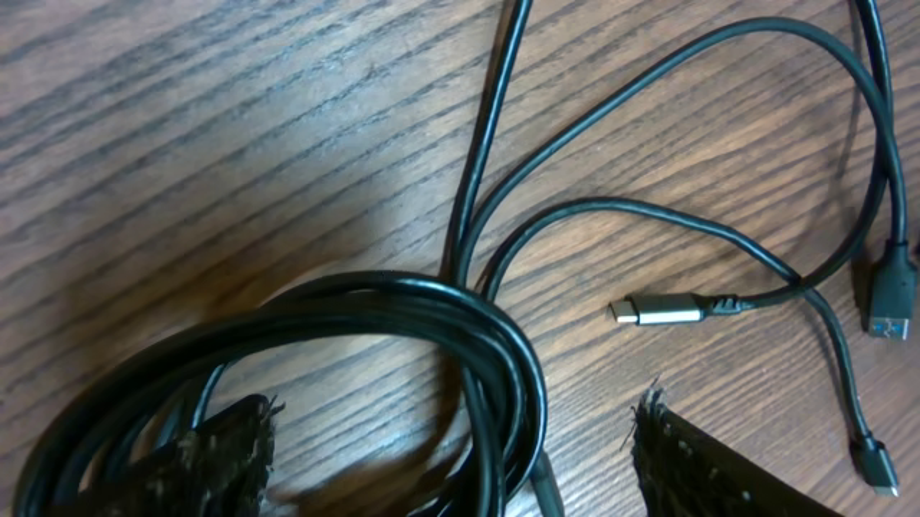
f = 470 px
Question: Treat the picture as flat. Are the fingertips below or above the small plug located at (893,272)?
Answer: Below

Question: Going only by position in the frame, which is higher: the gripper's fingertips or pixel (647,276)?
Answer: Pixel (647,276)

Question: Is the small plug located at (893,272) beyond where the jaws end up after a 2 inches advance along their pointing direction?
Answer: Yes

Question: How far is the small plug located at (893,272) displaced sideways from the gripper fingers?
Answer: 18 centimeters right

